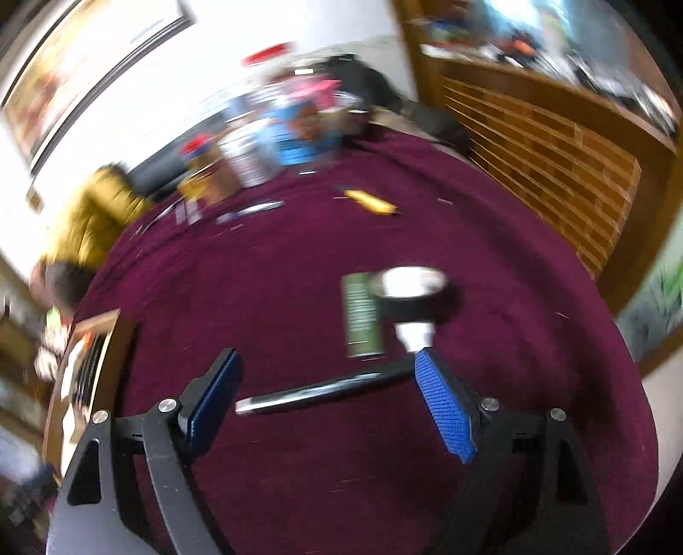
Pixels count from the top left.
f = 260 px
Input: What's the camera's distance to the green box at (x=361, y=316)? Round it. Answer in a sentence.
Output: From the lens, the green box at (x=361, y=316) is about 21 centimetres away.
Input: Any idea how far the green box at (x=361, y=316) is from pixel (x=369, y=389)? Round it. Answer in a sentence.
Output: The vector from the green box at (x=361, y=316) to pixel (x=369, y=389) has a length of 6 centimetres.
Input: How far away from the viewer does the white lid at (x=410, y=290) sit? Round it. Answer in a sentence.
Output: The white lid at (x=410, y=290) is at a depth of 19 centimetres.
